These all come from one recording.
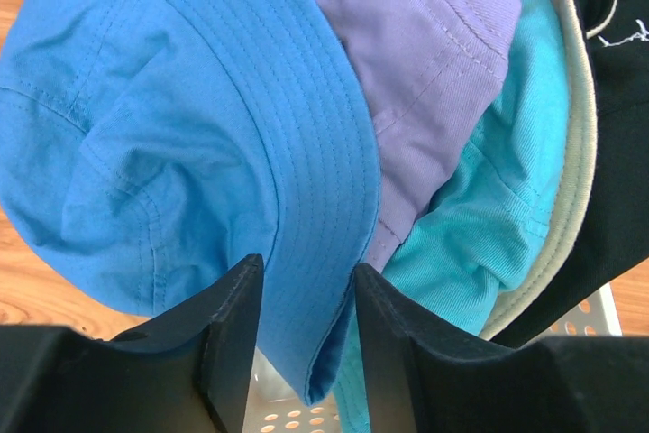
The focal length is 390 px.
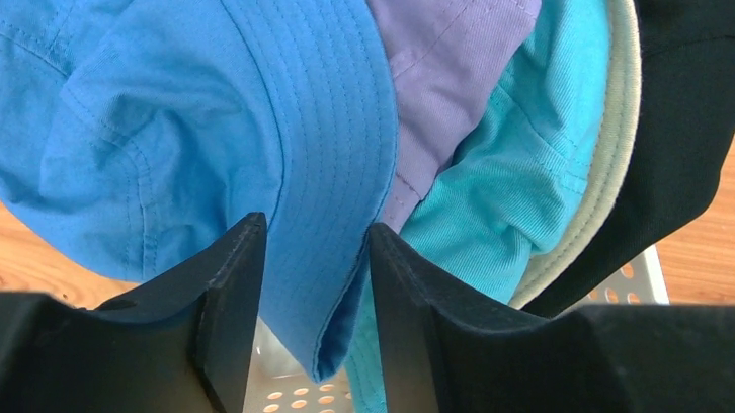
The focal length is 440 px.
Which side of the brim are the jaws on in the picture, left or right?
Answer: left
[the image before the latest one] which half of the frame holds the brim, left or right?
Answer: right
